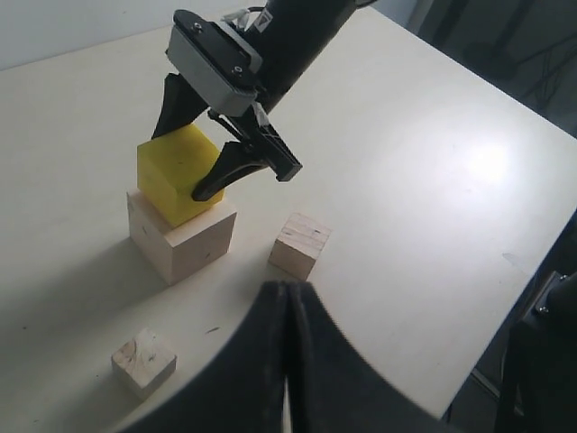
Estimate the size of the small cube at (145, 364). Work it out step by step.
Actual size ≈ 4.8 cm
Edges: (126, 342), (162, 383)
Size in pixels = √((162 − 126)² + (383 − 342)²) = 55 px
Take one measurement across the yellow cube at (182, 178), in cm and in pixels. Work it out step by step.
Actual size ≈ 7.7 cm
Edges: (162, 136), (199, 212)
Size in pixels = √((199 − 162)² + (212 − 136)²) = 85 px
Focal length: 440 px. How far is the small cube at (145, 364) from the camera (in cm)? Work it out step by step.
Distance = focal length × actual size / size in pixels = 440 × 4.8 / 55 = 38.4 cm
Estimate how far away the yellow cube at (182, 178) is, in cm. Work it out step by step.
Distance = focal length × actual size / size in pixels = 440 × 7.7 / 85 = 39.9 cm
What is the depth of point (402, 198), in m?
0.630
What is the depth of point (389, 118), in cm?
74.8
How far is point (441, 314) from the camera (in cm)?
52.0
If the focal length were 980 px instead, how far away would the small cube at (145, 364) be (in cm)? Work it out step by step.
Distance = focal length × actual size / size in pixels = 980 × 4.8 / 55 = 85.5 cm
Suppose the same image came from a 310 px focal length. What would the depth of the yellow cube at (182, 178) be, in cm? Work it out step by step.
Distance = focal length × actual size / size in pixels = 310 × 7.7 / 85 = 28.1 cm
